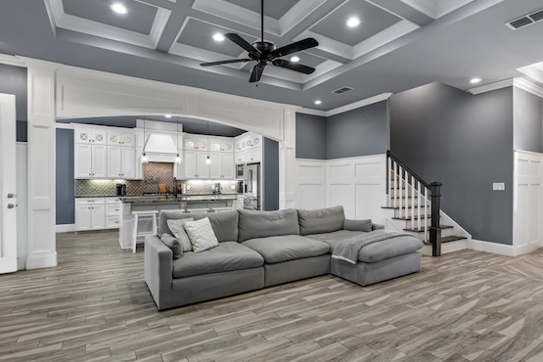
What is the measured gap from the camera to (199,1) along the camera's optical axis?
3.23m

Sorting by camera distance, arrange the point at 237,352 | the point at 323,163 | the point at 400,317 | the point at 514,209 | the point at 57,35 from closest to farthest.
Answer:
the point at 237,352 < the point at 400,317 < the point at 57,35 < the point at 514,209 < the point at 323,163

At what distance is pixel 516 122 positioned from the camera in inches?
194

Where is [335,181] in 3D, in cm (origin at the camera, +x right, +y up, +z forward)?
(153, -1, 691)

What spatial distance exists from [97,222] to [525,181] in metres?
9.89

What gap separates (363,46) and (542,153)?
4418mm

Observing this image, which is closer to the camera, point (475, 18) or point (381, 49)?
point (475, 18)

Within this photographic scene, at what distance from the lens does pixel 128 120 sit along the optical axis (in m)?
8.19

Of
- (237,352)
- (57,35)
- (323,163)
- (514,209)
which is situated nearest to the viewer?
(237,352)

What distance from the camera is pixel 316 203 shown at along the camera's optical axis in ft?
23.1

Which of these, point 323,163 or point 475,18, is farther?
point 323,163

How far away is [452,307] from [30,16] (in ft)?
17.3

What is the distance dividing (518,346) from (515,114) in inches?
171

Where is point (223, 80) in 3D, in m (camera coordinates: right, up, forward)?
(-0.80, 1.70, 5.00)

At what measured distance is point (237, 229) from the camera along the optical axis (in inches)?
161

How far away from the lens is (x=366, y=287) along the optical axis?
348cm

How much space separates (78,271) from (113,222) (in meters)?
4.40

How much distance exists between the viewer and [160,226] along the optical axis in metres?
3.72

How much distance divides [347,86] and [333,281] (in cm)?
341

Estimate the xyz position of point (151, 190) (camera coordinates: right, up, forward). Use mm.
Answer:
(-3676, -287, 9175)

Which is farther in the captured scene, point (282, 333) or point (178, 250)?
point (178, 250)

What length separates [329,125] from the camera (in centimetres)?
713

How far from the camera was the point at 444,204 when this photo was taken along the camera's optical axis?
597cm
